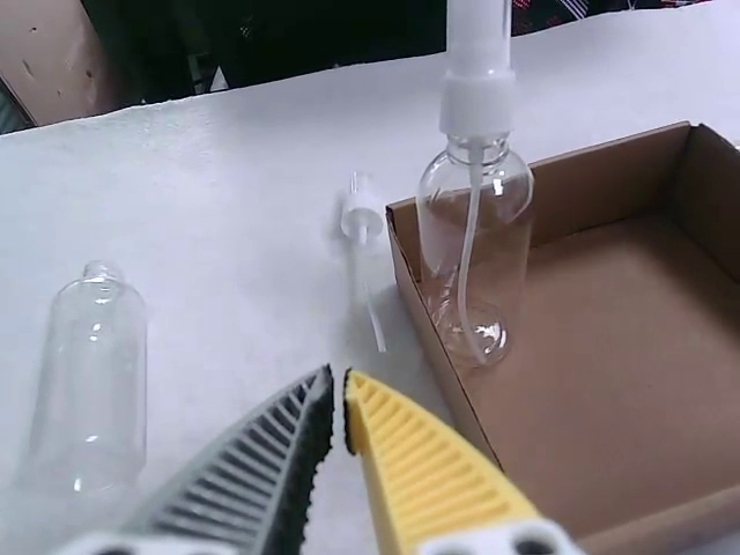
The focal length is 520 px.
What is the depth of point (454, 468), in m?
0.097
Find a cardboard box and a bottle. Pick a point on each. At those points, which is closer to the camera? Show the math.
Cardboard box: at (607, 415), depth ≈ 20.9 cm
Bottle: at (474, 197), depth ≈ 16.8 cm
Comparison: 16.8 < 20.9
Closer to the camera: bottle
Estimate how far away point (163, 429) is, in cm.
22.9
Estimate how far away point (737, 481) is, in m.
0.188
